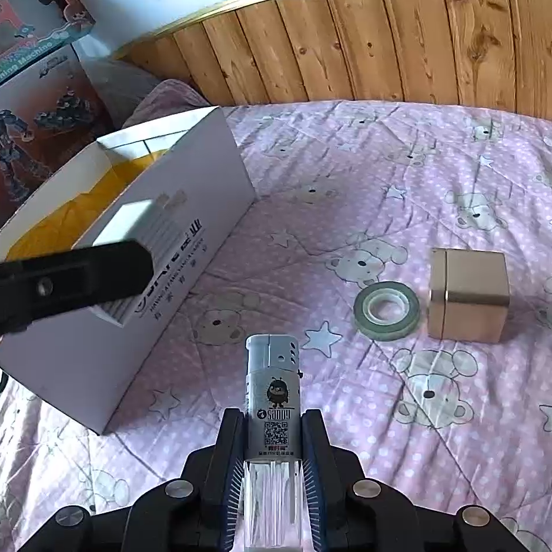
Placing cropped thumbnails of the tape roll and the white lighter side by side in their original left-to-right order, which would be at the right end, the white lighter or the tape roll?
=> the tape roll
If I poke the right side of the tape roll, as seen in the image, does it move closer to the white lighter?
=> yes
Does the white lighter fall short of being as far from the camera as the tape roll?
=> yes
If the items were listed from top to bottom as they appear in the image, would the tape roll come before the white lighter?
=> yes
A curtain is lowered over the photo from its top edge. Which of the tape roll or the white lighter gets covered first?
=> the tape roll
